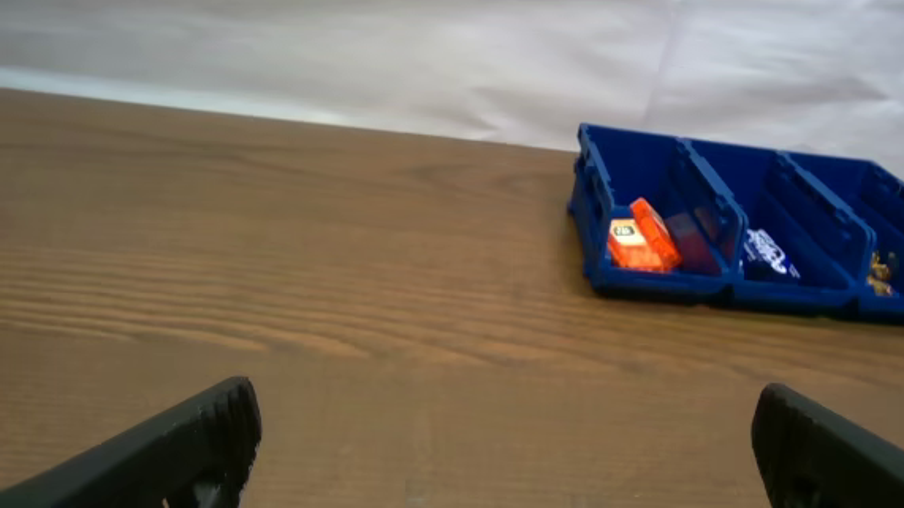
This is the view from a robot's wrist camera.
* **forward distance from the jaw tips along the tool axis to the blue packet:** 289 mm
* **the blue tray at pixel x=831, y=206 along-axis offset from the jaw tips:** 313 mm
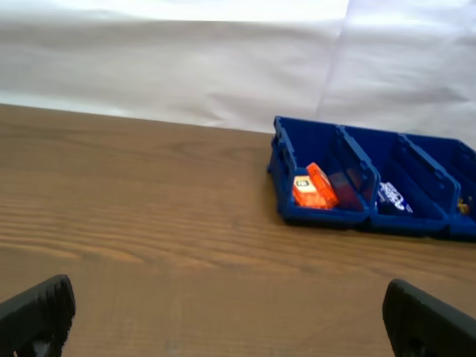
* **forward distance from the jaw tips along the tool axis to the blue tray at pixel x=437, y=172:** 304 mm
* **the orange box at pixel x=318, y=178 along-axis offset from the jaw tips:** 333 mm
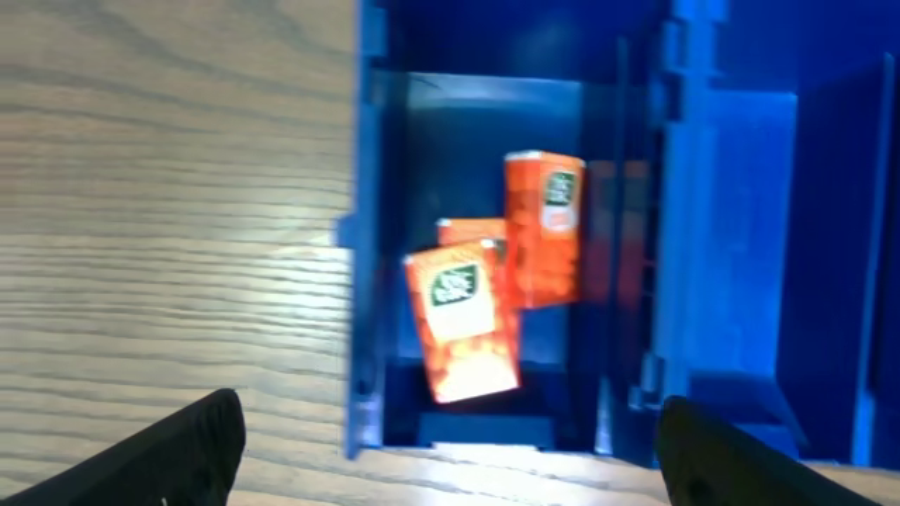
* **forward distance from the jaw tips along the tool axis to the orange box at pixel x=460, y=308:** 82 mm
